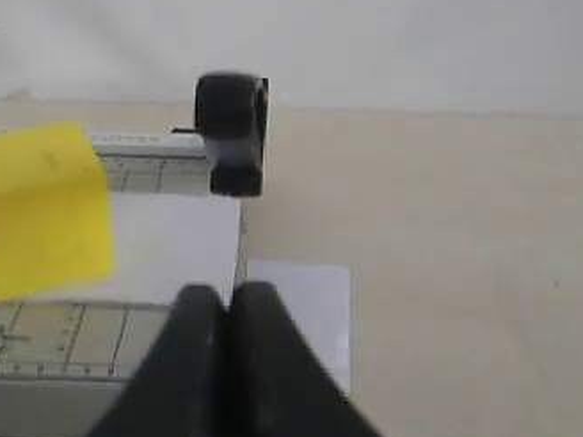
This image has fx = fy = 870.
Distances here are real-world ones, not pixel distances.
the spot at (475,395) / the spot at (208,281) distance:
13.6 cm.
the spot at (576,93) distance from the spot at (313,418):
64.2 cm.
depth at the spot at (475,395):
43.2 cm.
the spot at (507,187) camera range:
60.2 cm.
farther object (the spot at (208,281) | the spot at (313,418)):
The spot at (208,281).
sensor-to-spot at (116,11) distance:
65.1 cm.
